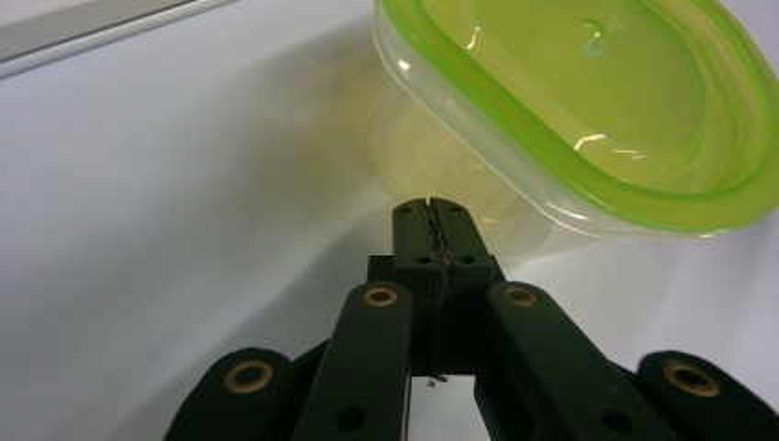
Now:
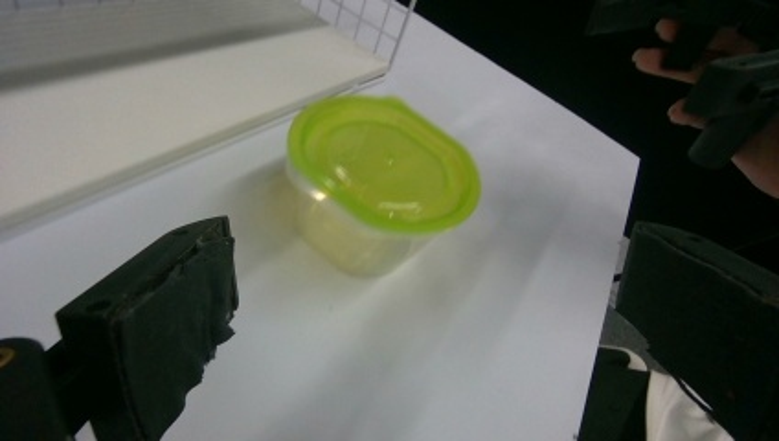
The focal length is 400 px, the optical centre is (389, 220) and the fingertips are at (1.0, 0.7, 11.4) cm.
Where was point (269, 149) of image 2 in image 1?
[329, 7]
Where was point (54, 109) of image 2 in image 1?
out of view
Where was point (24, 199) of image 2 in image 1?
out of view
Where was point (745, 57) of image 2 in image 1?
out of view
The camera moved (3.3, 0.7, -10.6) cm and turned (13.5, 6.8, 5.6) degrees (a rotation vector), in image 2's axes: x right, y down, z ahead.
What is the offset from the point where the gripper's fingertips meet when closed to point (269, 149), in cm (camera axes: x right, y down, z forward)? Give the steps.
Match in image 1: (329, 7)
Lens distortion: small
With the camera's turn undone = (329, 7) rotated by (-13.5, -6.8, -5.6) degrees = (272, 121)
Parallax in y = 121 - 149 = -28 px
Pixels from centre = 121 - 220 = -99 px
Depth = (focal length * move down - pixels from centre * move ahead) / parallax = (400 * 0.7 - (-99) * (-10.6)) / (-28) = (280 - 1049.4) / (-28) = -769.4 / (-28) = 27.5 cm
Right of the camera = (x - centre x) * depth / focal length = (269 - 389) * 27.5 / 400 = -8.2 cm
Down from the camera = (y - centre y) * depth / focal length = (149 - 220) * 27.5 / 400 = -4.9 cm
Offset = (right, down, depth) - fingertips = (-8.2, -4.9, 27.5) - (1.0, 0.7, 11.4) = (-9.2, -5.6, 16.1) cm
Between the fingers? no
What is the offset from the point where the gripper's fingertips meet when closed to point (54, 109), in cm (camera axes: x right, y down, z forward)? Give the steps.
Match in image 1: out of view, so can't triangulate
Depth by eye ≈ 21.6 cm
Right of the camera ≈ -18.3 cm
Down from the camera ≈ -6.1 cm
Offset = (right, down, depth) - fingertips = (-18.3, -6.1, 21.6) - (1.0, 0.7, 11.4) = (-19.3, -6.8, 10.2) cm
Between the fingers? no
